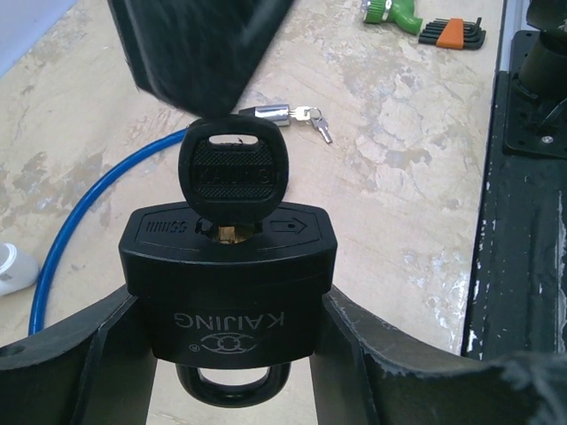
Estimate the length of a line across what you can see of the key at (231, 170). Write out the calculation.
True span ~ 2.6 cm
Opposite edges: (178, 170), (288, 170)
Span in pixels = 288 - 178 = 110 px
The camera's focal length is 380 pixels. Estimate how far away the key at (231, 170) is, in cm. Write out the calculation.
Distance from the camera = focal length * true span / span in pixels = 380 * 2.6 / 110 = 9.0 cm
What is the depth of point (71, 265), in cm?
39.9
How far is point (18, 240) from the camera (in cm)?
42.6
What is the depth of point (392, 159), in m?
0.411
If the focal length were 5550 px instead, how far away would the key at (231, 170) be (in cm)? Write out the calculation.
Distance from the camera = focal length * true span / span in pixels = 5550 * 2.6 / 110 = 131.2 cm
